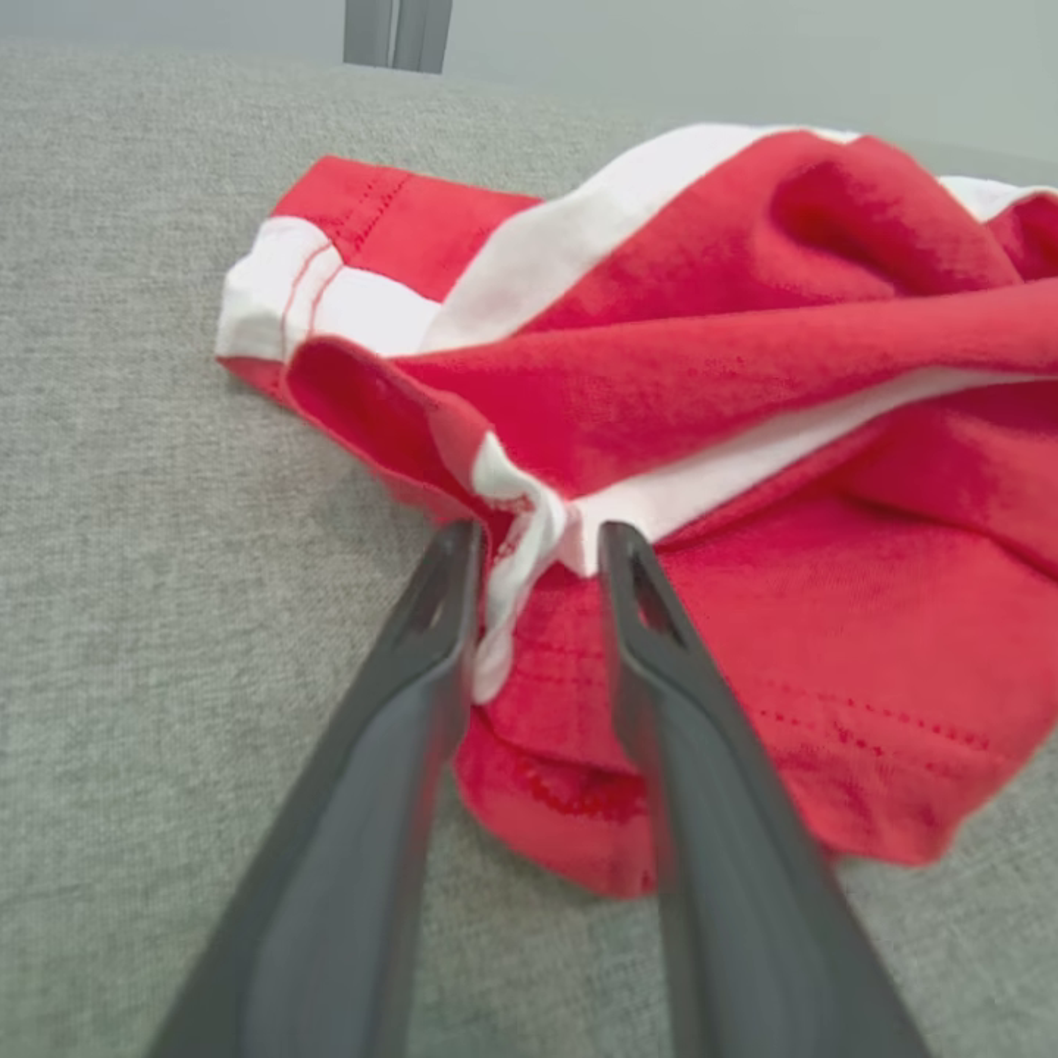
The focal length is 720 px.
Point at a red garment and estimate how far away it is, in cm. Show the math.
Location: (991, 445)
Edges: (815, 131), (879, 857)
Size in the image = sqrt((879 - 815)^2 + (857 - 131)^2) = 729 px
True size ≈ 11.0 cm
Distance from the camera = focal length * true size / size in the image = 720 * 11.0 / 729 = 10.9 cm
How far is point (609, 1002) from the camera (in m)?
0.090
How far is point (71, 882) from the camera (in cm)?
8.4
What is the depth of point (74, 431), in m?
0.121
